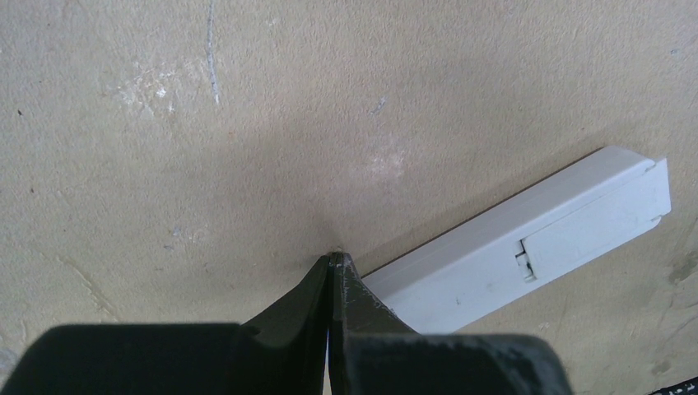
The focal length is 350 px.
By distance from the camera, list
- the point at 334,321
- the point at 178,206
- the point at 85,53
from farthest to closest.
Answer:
the point at 178,206, the point at 85,53, the point at 334,321

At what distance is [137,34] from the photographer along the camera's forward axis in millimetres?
106

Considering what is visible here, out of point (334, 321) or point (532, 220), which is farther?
point (532, 220)

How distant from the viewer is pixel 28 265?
13.2cm

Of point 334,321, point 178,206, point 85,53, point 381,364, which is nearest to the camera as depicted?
point 381,364

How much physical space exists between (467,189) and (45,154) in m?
0.154

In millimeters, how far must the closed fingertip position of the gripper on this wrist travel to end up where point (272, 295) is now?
33

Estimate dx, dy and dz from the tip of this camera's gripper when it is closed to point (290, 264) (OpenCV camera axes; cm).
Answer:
(-1.9, 0.3, 0.1)

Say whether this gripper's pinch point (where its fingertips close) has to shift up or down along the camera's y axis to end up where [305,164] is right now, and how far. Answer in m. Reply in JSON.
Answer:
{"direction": "up", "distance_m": 0.038}

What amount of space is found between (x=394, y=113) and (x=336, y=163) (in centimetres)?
2.8

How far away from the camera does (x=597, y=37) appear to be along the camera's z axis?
12.8 centimetres

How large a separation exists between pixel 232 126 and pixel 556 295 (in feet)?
0.575

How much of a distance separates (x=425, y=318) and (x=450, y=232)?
3.7cm

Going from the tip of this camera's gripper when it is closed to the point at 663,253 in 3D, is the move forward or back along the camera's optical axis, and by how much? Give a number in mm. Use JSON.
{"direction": "forward", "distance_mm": 33}

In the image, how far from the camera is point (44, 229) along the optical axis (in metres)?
0.127

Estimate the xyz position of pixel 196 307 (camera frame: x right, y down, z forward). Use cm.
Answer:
(-6.8, 4.6, 15.1)

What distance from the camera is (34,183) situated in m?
0.120

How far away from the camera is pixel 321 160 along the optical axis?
0.132 m

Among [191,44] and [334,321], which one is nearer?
[334,321]

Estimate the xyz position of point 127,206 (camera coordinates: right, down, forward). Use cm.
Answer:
(-8.3, 0.2, 12.8)

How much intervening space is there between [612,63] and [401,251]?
0.110 metres

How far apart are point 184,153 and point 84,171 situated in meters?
0.034

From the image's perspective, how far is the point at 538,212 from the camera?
0.439 ft

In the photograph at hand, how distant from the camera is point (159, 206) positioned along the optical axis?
0.130 metres

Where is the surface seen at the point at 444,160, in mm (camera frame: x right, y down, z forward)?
(35, -16, 140)

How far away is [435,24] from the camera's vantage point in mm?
118

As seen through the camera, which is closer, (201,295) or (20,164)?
(20,164)
